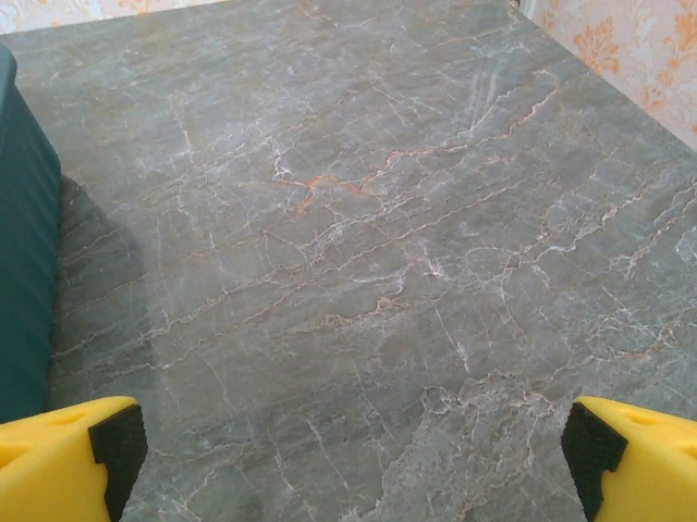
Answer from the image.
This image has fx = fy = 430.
### Give the depth of the dark teal plastic tray at pixel (29, 168) relative to the camera. Round it. Tell me briefly.
Roughly 19 cm.

### Determine if the dark teal plastic tray at pixel (29, 168) is positioned left of the end effector. Return a boolean.
True

### Based on the wrist camera, what up or down move of the end effector aligns it with the dark teal plastic tray at pixel (29, 168)? Round it. Tell me briefly.
It's 3 cm up.

